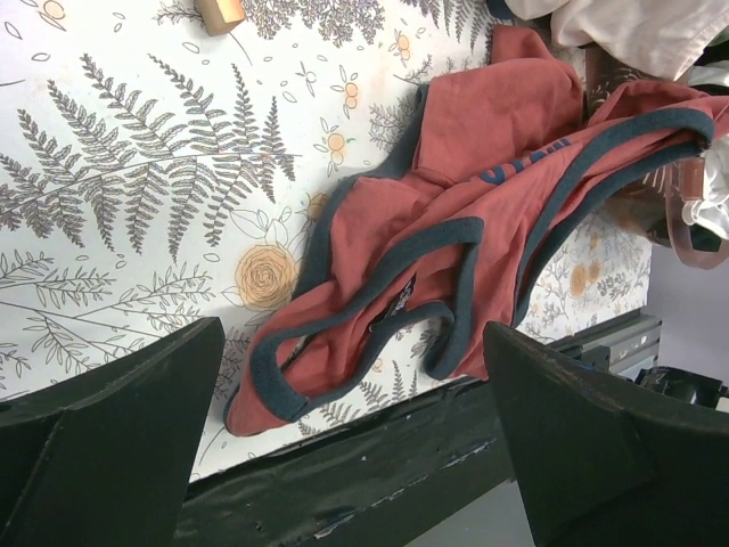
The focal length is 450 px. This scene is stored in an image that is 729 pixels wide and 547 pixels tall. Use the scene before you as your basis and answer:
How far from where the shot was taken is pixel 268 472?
291 mm

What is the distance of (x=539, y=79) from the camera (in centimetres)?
34.4

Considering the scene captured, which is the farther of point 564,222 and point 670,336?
point 670,336

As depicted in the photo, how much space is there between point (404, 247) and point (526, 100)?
0.182 metres

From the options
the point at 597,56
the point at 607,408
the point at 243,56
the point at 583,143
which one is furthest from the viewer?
the point at 597,56

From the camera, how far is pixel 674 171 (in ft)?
1.312

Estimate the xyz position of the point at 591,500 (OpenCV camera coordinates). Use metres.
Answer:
(0.044, 0.041, 0.082)

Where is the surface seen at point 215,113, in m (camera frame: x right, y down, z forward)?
(-0.075, -0.088, 0.240)

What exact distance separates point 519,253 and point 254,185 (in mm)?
204

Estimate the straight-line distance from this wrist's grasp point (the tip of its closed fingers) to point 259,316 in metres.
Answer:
0.134

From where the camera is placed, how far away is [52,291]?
20.3 centimetres

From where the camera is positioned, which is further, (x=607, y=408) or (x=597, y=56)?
(x=597, y=56)

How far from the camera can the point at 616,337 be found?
0.620 metres

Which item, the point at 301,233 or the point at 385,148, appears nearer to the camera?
the point at 301,233

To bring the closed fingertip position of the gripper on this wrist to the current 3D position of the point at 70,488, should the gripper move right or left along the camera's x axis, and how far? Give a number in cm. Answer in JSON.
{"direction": "left", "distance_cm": 4.5}

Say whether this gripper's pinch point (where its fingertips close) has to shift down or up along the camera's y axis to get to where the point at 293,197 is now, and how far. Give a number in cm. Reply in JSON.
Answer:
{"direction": "up", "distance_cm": 6.7}

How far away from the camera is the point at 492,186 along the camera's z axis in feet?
1.008

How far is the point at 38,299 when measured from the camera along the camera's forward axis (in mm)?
200

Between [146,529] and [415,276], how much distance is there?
240mm

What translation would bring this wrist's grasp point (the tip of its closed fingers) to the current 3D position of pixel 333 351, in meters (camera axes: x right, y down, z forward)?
(-0.013, 0.028, 0.132)

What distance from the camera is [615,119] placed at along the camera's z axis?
36.8cm

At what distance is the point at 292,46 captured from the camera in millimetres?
262

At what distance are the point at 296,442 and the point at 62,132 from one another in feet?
0.741

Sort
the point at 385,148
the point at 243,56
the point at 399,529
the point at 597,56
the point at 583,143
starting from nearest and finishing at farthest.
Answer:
the point at 243,56, the point at 385,148, the point at 583,143, the point at 399,529, the point at 597,56

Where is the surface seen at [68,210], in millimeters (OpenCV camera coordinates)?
(-132, -31, 204)

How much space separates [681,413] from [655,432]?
15 millimetres

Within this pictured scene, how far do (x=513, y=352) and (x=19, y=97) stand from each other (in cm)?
22.0
